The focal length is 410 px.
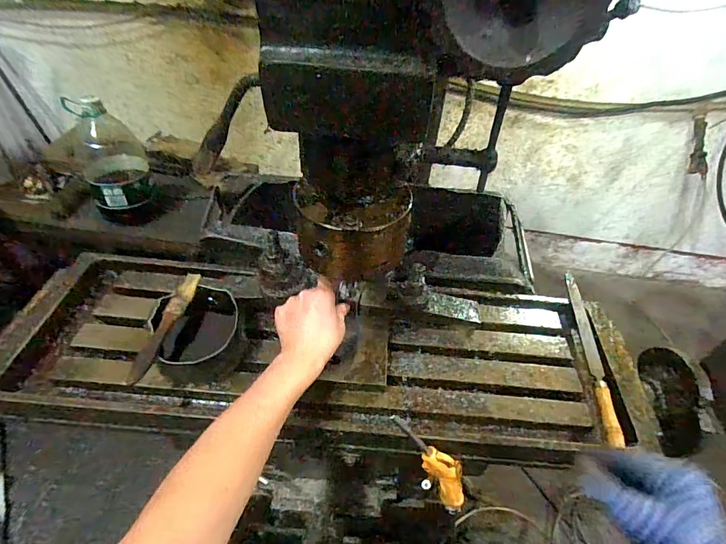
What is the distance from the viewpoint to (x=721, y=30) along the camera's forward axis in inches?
50.60

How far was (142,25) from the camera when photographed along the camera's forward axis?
1.640 m

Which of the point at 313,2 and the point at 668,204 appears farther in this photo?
the point at 668,204

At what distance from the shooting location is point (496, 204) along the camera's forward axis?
73.7 centimetres

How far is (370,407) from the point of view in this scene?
489 millimetres

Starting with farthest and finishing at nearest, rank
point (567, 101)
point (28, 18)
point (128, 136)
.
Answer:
1. point (28, 18)
2. point (567, 101)
3. point (128, 136)

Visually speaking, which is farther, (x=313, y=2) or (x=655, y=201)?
(x=655, y=201)

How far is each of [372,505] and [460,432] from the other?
18.7 centimetres

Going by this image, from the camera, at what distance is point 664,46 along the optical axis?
4.438ft

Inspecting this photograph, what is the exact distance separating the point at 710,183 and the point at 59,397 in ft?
6.608

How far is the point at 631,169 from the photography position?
1571 millimetres

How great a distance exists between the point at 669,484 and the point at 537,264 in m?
1.875

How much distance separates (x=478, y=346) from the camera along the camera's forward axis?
0.557m

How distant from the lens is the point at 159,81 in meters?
1.796

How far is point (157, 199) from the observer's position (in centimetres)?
140.4

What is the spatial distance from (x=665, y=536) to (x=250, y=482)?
30.9 cm

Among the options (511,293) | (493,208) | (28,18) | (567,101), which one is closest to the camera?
(511,293)

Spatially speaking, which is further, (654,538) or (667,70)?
(667,70)

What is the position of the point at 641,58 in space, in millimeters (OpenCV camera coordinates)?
(972, -741, 1365)

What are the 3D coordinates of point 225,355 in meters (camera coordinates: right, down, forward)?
(-0.168, 0.103, 0.510)

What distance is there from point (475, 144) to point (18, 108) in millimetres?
1879

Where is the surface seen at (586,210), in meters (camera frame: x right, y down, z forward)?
(0.979, -0.265, 1.723)

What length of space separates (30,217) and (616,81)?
2036mm
